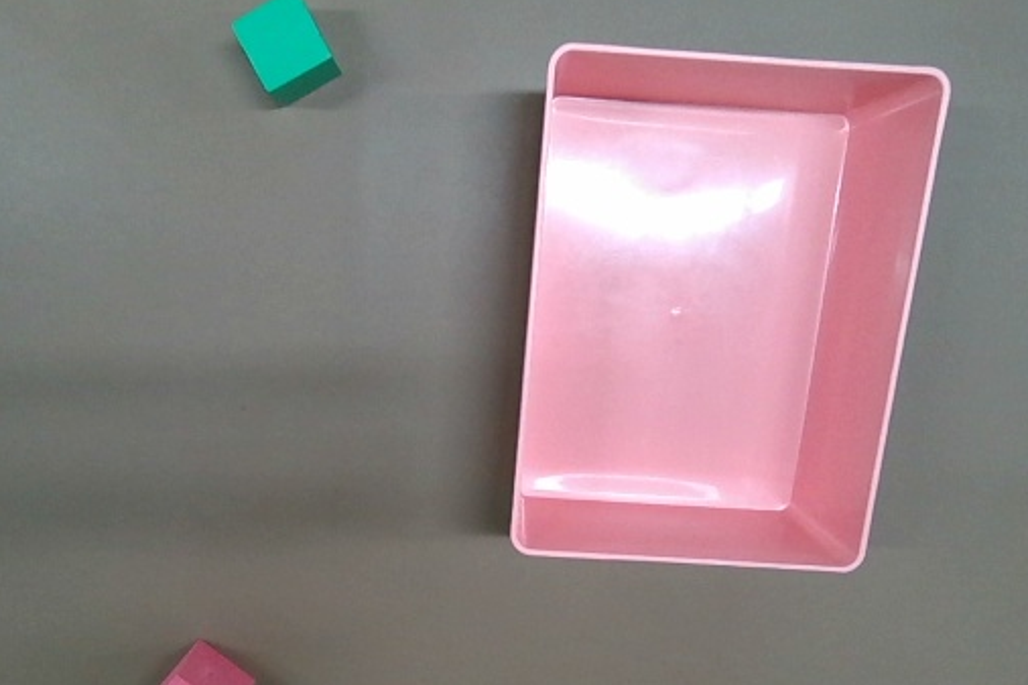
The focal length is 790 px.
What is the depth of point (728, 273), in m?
0.583
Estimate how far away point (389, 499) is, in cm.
62.5
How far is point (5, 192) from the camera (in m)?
0.574
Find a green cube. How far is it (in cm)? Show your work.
Position in the image: (279, 35)
Edge pixels: (252, 66), (318, 30)
Size in pixels = sqrt((318 - 252)^2 + (66 - 30)^2) = 75 px
Real size ≈ 4.9 cm
Distance from the camera = focal length * real size / size in pixels = 790 * 4.9 / 75 = 51.6 cm
